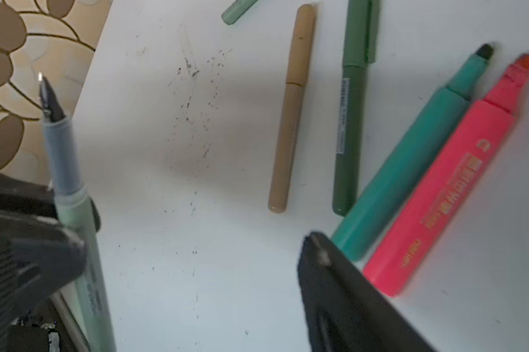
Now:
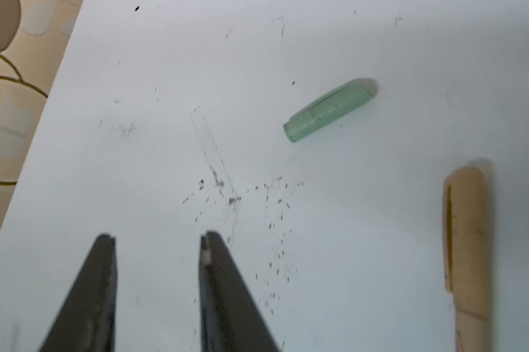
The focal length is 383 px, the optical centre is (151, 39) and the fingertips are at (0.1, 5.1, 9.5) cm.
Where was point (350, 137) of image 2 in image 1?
[259, 13]
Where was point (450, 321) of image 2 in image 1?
[283, 93]
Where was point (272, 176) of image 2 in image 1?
[216, 51]
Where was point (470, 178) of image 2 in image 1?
[304, 12]
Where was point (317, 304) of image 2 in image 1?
[229, 116]
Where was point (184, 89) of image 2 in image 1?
[176, 14]
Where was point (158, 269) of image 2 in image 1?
[151, 130]
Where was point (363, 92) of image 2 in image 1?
out of view
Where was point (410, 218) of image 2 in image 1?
[281, 52]
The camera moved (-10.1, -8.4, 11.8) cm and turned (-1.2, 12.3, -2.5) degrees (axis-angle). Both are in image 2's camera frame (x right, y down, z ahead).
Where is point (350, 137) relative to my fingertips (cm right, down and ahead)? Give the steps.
Match in image 1: (259, 13)
Lens distortion: small
Without the rotation = (259, 13) rotated by (1.2, -12.3, 2.5) degrees = (175, 9)
Disparity in x = 175 − 350 = -175 px
Pixels from centre = 175 − 151 = 24 px
Depth = (focal length × move right − pixels from centre × move ahead) / disparity = (383 × (-10.1) − 24 × 11.8) / (-175) = (-3868.3 − 283.2) / (-175) = -4151.5 / (-175) = 23.7 cm
Right of the camera ≈ 12.3 cm
Down from the camera ≈ 5.7 cm
From the fingertips = (right, down, depth) − fingertips = (12.3, 5.7, 23.7) − (0.1, 5.1, 9.5) = (12.2, 0.6, 14.2) cm
Would closing now pinch that exact spot? no
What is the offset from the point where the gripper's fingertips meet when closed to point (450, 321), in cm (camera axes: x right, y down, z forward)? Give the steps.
Match in image 1: (283, 93)
Lens distortion: small
Without the rotation = (283, 93) rotated by (1.2, -12.3, 2.5) degrees = (194, 86)
Disparity in x = 194 − 450 = -256 px
Pixels from centre = 194 − 151 = 43 px
Depth = (focal length × move right − pixels from centre × move ahead) / disparity = (383 × (-10.1) − 43 × 11.8) / (-256) = (-3868.3 − 507.4) / (-256) = -4375.7 / (-256) = 17.1 cm
Right of the camera ≈ 13.4 cm
Down from the camera ≈ 11.8 cm
From the fingertips = (right, down, depth) − fingertips = (13.4, 11.8, 17.1) − (0.1, 5.1, 9.5) = (13.3, 6.7, 7.6) cm
Would closing now pinch that exact spot? no
